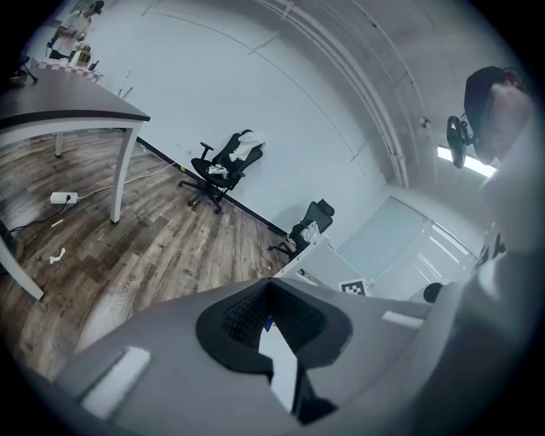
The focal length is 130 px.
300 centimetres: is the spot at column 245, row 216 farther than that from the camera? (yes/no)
no

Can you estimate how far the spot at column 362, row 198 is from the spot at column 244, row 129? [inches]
112.3

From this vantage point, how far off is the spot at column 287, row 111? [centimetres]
163.4

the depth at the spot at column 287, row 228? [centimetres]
267.0

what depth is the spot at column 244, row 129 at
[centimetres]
167.1

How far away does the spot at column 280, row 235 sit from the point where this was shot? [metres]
2.607

